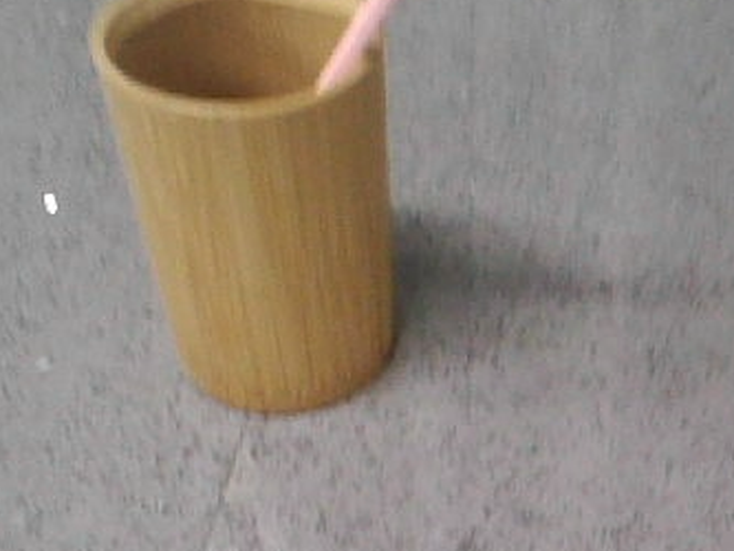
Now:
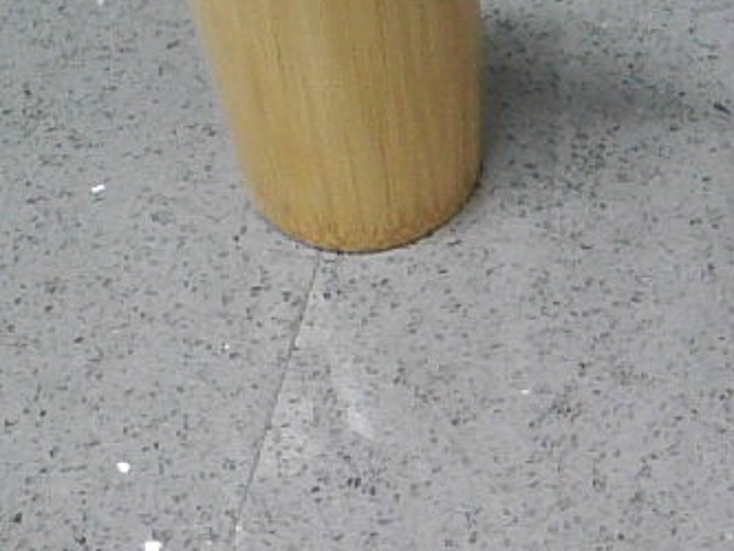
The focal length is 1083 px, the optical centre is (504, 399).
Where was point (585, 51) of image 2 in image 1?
[485, 242]
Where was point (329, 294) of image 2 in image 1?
[256, 452]
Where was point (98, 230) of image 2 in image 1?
[41, 402]
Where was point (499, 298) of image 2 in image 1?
[411, 452]
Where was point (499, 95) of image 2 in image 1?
[410, 279]
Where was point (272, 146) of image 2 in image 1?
[206, 322]
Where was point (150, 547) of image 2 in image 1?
out of view
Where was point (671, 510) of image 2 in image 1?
out of view
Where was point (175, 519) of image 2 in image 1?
out of view
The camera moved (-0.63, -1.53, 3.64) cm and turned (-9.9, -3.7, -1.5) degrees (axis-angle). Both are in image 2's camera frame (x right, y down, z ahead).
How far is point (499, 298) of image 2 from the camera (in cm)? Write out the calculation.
Same point in image 1: (411, 452)
Lens distortion: small
Corrected for the turn = (411, 452) rotated by (9.9, 3.7, 1.5) degrees = (482, 263)
Disparity in y = 263 - 298 = -35 px
Pixels from centre = 263 - 399 = -136 px
Depth = (focal length · move down - pixels from centre · move ahead) / disparity = (1083 · (-1.53) - (-136) · 3.64) / (-35) = (-1656.99 - (-495.04)) / (-35) = -1161.95 / (-35) = 33.2 cm
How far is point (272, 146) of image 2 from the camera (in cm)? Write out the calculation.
Same point in image 1: (206, 322)
Lens distortion: small
Corrected for the turn = (206, 322) rotated by (9.9, 3.7, 1.5) degrees = (278, 125)
Disparity in y = 125 - 146 = -21 px
Pixels from centre = 125 - 399 = -274 px
Depth = (focal length · move down - pixels from centre · move ahead) / disparity = (1083 · (-1.53) - (-274) · 3.64) / (-21) = (-1656.99 - (-997.36)) / (-21) = -659.63 / (-21) = 31.4 cm
